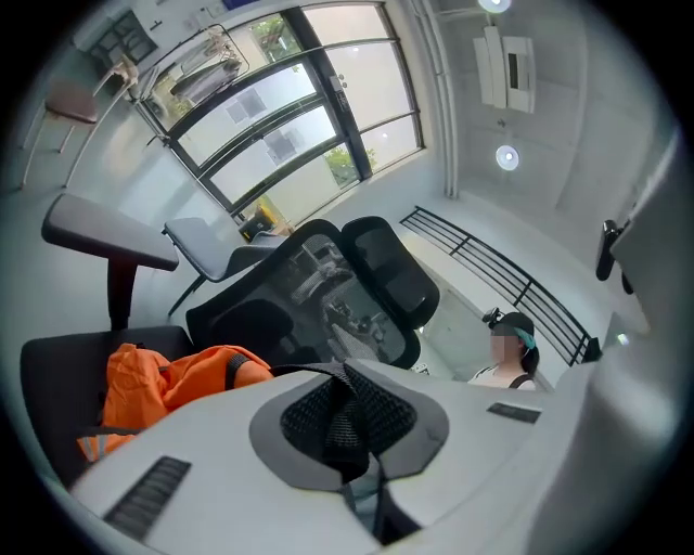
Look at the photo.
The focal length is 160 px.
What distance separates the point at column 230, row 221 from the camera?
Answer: Looks like 2.10 metres.
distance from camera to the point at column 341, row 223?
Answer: Close to 2.99 metres.
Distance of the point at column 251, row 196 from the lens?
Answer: Around 2.20 metres.
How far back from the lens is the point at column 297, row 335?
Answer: Looks like 0.37 metres.
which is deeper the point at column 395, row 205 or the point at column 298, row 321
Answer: I think the point at column 395, row 205.
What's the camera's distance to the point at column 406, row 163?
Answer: Roughly 2.75 metres from the viewpoint.
